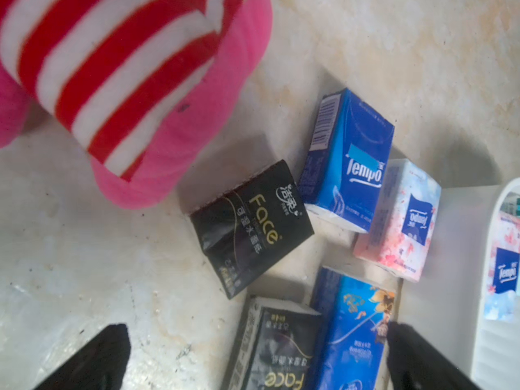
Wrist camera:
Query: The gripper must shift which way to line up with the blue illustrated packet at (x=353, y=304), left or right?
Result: Looks like right.
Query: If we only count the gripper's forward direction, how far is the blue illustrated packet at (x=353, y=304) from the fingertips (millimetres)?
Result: Approx. 59 millimetres.
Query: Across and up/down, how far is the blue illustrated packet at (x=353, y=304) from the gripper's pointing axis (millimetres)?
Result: The gripper should go 57 millimetres right and 55 millimetres down.
